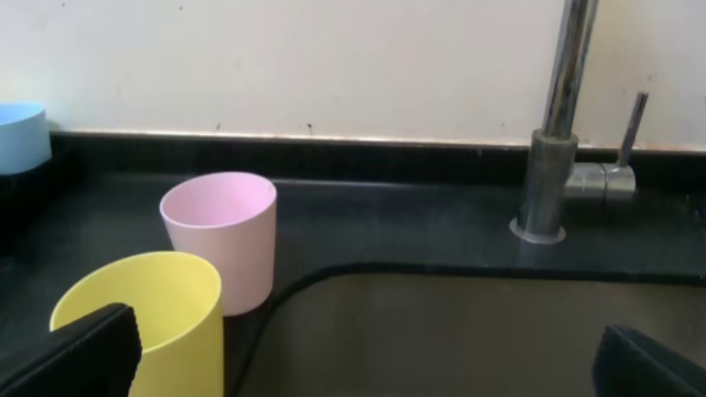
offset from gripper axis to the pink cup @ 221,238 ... Left 9.3cm, then down 9.5cm.
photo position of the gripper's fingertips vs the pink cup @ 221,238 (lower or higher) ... Lower.
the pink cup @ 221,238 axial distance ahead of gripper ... 16.5cm.
